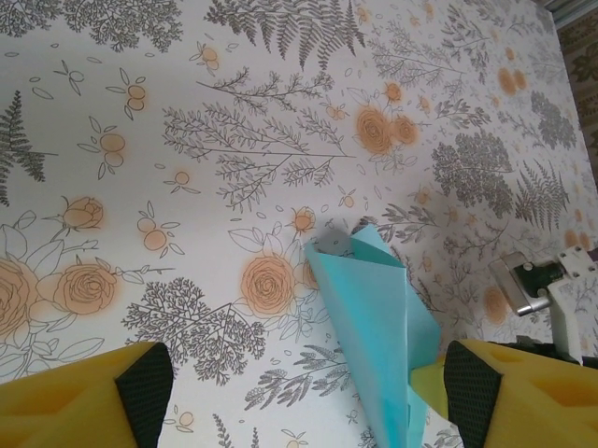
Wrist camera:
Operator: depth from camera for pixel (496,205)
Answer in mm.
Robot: 413
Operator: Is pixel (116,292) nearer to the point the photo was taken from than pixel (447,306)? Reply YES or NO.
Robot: YES
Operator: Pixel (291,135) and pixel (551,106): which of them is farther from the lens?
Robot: pixel (551,106)
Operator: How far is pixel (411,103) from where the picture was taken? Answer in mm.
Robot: 366
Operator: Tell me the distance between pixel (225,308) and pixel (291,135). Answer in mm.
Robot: 137
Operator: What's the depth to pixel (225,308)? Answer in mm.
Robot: 226
